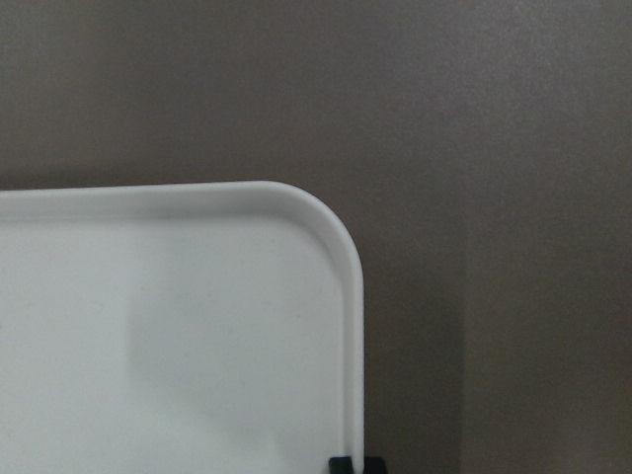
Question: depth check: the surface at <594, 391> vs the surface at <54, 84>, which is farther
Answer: surface at <54, 84>

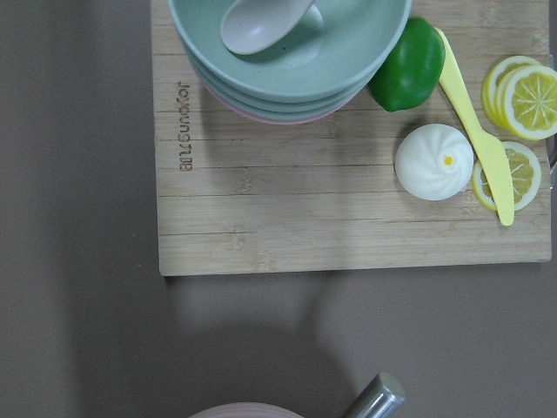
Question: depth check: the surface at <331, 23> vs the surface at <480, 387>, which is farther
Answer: surface at <480, 387>

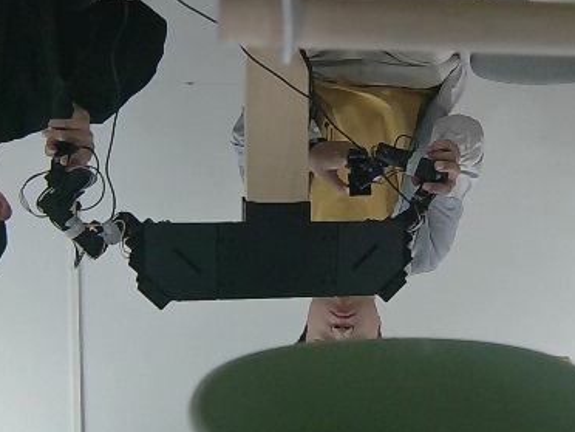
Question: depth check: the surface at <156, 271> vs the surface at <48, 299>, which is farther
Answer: surface at <48, 299>

